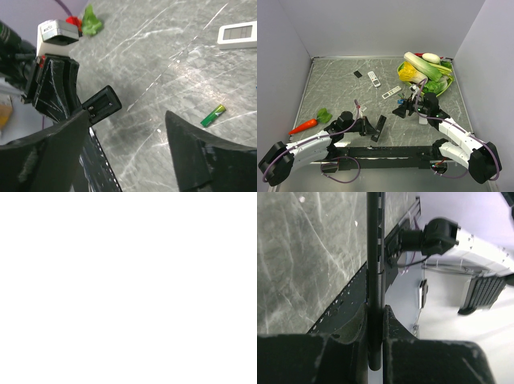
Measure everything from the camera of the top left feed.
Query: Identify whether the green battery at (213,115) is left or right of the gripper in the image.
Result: right
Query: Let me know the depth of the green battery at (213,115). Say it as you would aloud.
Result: twenty-four centimetres
